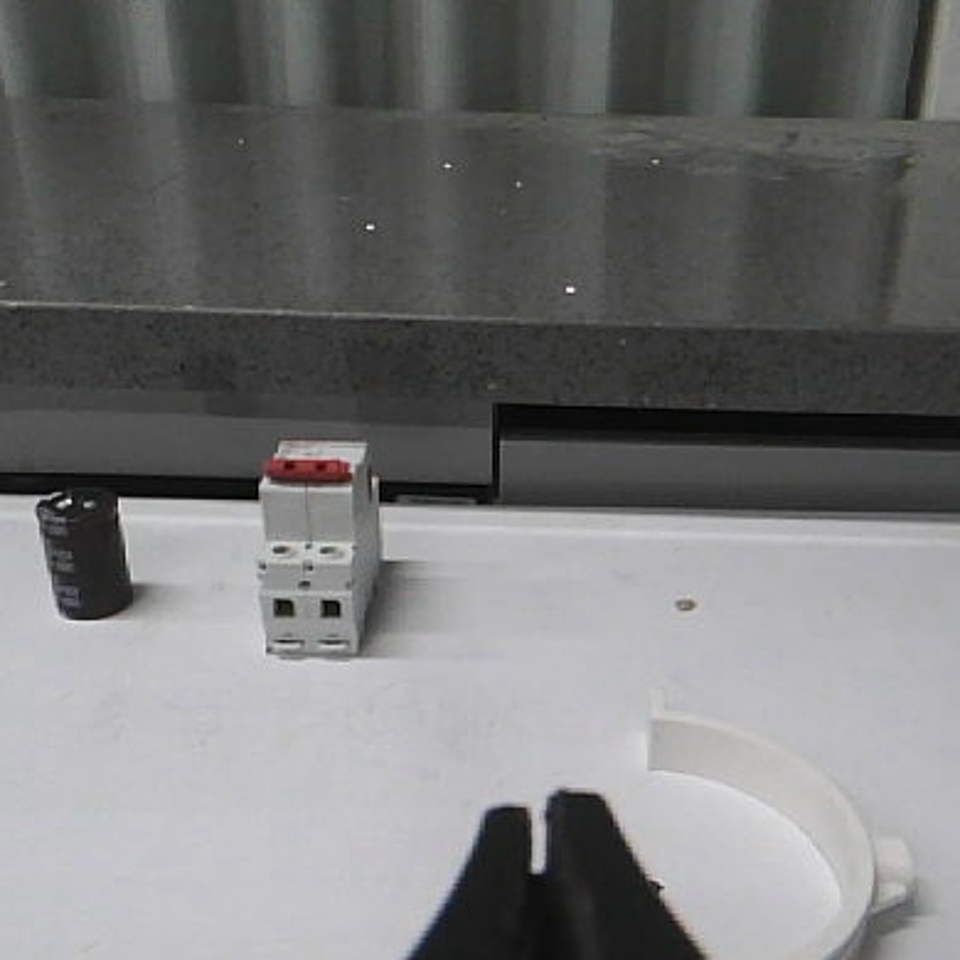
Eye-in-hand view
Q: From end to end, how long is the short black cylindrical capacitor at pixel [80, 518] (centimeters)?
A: Roughly 5.2 centimetres at its longest.
